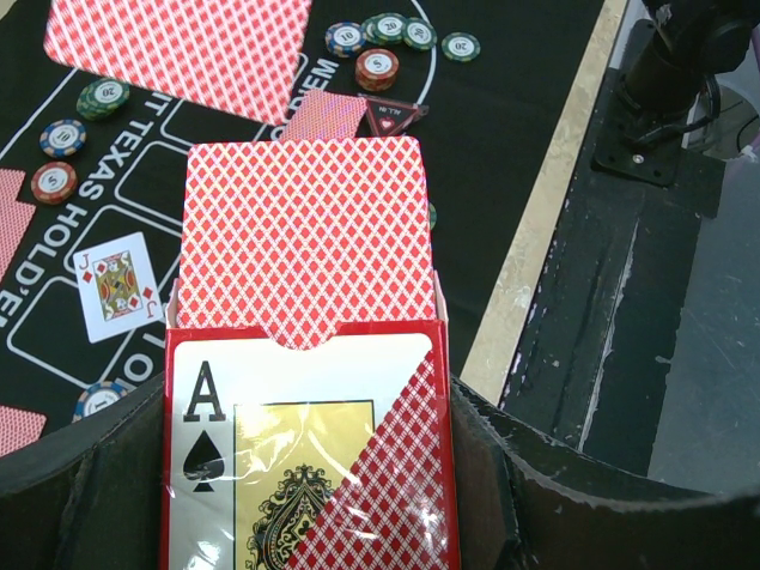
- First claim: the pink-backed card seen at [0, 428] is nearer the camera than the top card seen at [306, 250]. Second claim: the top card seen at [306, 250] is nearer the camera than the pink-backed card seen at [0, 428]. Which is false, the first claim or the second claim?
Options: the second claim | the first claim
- the first claim
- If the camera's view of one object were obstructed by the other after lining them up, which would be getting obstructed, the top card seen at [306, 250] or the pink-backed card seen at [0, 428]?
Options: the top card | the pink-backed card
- the pink-backed card
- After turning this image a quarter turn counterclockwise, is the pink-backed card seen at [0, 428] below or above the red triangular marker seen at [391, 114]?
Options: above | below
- below
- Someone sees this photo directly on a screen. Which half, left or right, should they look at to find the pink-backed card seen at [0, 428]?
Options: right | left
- left
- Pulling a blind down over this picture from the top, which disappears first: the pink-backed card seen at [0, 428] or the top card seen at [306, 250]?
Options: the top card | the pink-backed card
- the top card
